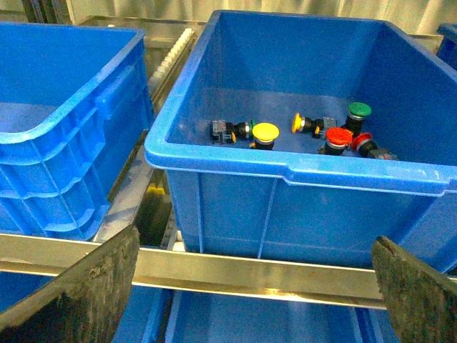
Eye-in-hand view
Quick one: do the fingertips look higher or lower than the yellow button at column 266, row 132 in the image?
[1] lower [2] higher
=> 1
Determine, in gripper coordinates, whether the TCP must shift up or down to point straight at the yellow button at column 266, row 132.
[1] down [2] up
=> 1
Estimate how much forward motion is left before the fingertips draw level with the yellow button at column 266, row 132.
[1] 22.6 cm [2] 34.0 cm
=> 2
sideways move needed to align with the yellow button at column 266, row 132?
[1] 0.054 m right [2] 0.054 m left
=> 1
